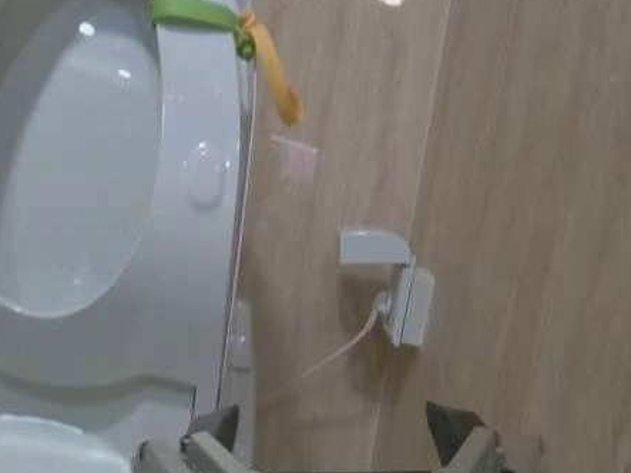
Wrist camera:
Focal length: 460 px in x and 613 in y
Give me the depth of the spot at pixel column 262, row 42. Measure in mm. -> 446
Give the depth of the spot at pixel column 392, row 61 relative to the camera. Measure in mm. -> 763
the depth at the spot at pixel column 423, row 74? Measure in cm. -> 76.5
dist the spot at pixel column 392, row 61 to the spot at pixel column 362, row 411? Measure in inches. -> 16.6
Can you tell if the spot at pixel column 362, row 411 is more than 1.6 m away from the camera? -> no
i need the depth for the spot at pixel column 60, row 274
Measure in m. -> 0.482
